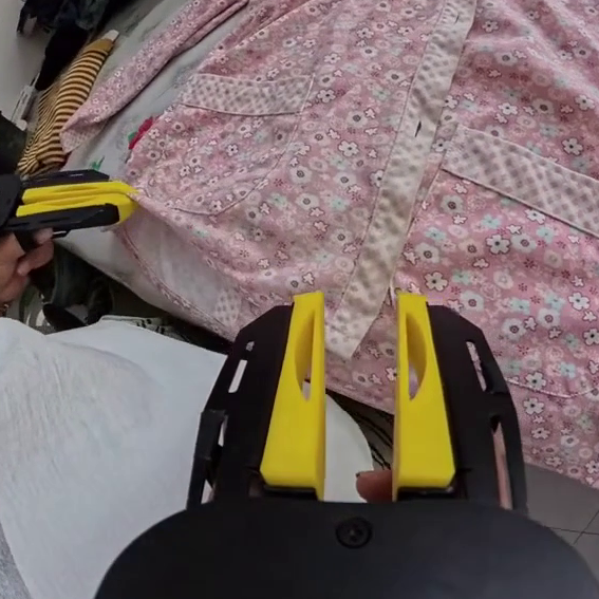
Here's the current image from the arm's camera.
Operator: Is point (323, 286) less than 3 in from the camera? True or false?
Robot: false
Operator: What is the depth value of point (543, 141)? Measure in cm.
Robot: Roughly 13.7 cm.
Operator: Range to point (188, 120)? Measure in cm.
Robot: 27.3 cm or so.
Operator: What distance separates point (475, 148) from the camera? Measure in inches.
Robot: The camera is 6.2 in from point (475, 148).
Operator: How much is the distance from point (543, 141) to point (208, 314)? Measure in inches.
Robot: That's roughly 11.3 in.
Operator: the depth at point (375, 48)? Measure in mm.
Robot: I'd estimate 184 mm.
